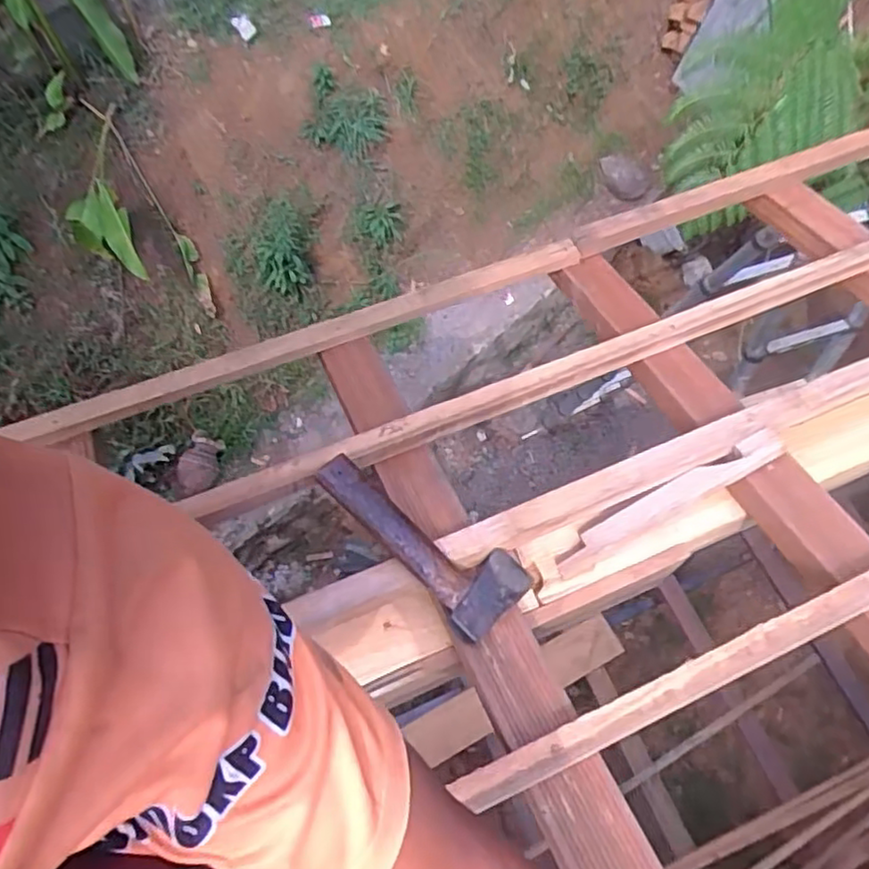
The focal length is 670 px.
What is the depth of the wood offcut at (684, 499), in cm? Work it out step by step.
Edges: (560, 565), (777, 439)
Physical size ≈ 28.1 cm
Apparent size = √((777 − 560)² + (565 − 439)²) = 251 px
Depth = focal length × physical size ÷ apparent size = 670 × 28.1 ÷ 251 = 75.0 cm
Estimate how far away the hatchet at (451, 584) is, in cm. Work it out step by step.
Edges: (339, 455), (501, 617)
Physical size ≈ 22.9 cm
Apparent size = √((501 − 339)² + (617 − 455)²) = 229 px
Depth = focal length × physical size ÷ apparent size = 670 × 22.9 ÷ 229 = 67.0 cm
